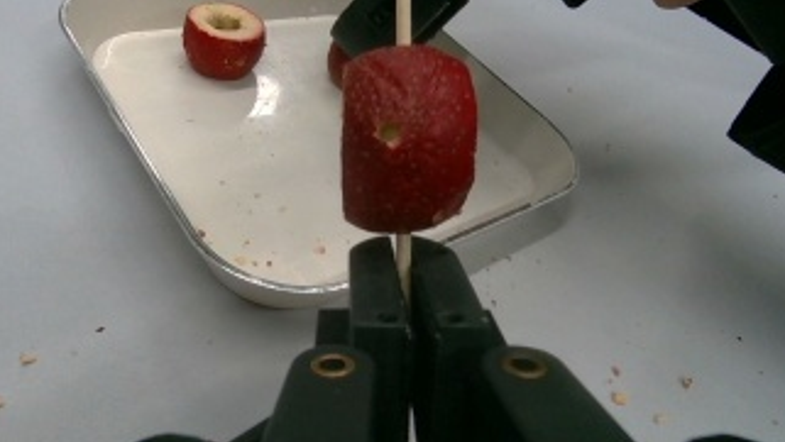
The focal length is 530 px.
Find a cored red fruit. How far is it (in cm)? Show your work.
Position in the image: (409, 91)
Endpoints: (409, 47), (409, 230)
Apparent span = 230 - 47 = 183 px
Real span ≈ 2.6 cm
Distance from the camera = focal length × real span / apparent span = 530 × 2.6 / 183 = 7.5 cm
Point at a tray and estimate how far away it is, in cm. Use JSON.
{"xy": [233, 140], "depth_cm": 17.8}
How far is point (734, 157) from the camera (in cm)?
27.5
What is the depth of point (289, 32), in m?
0.232
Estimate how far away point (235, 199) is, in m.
0.161
